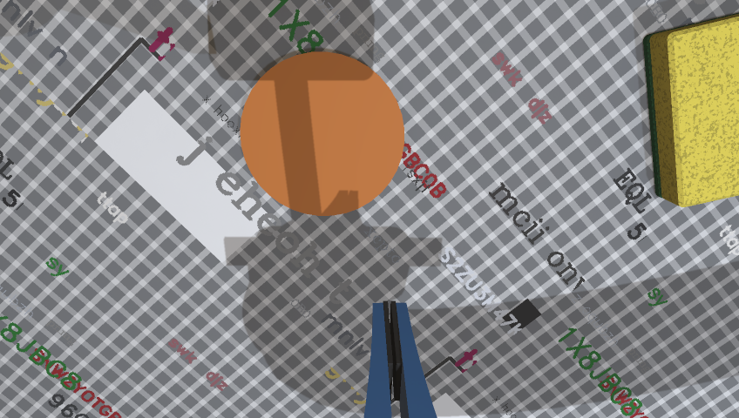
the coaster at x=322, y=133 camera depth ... 29.5 cm.
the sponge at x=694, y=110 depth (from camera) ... 26.9 cm.
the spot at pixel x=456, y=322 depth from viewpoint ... 33.4 cm.
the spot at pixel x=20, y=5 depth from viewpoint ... 27.9 cm.
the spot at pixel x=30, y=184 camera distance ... 30.7 cm.
